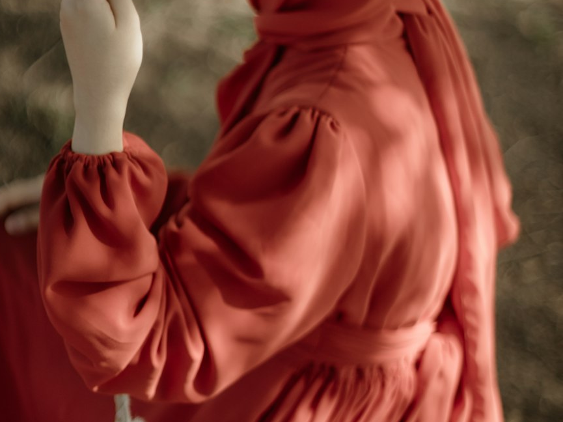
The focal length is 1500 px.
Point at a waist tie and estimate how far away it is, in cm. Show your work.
Pixel: (360, 344)
Edge pixels: (280, 354), (432, 335)
Size in pixels = √((432 − 280)² + (354 − 335)²) = 153 px
Real size ≈ 16.1 cm
Distance = focal length × real size ÷ size in pixels = 1500 × 16.1 ÷ 153 = 157.8 cm
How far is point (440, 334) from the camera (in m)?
1.675
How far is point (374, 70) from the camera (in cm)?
149.3
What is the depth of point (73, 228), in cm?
134.8
